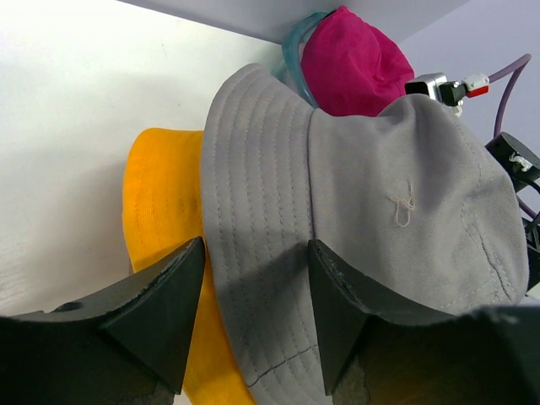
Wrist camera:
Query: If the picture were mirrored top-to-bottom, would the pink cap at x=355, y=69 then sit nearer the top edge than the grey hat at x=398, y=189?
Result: No.
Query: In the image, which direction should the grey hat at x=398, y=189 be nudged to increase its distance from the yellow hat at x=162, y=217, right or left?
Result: Right.
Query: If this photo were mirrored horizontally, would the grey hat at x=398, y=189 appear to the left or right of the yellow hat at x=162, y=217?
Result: Left.
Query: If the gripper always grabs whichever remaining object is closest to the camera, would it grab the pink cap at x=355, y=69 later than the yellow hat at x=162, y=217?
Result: Yes.
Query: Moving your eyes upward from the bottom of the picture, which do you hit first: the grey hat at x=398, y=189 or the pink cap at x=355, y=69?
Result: The grey hat.
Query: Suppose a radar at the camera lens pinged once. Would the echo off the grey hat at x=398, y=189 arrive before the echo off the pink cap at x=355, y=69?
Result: Yes.
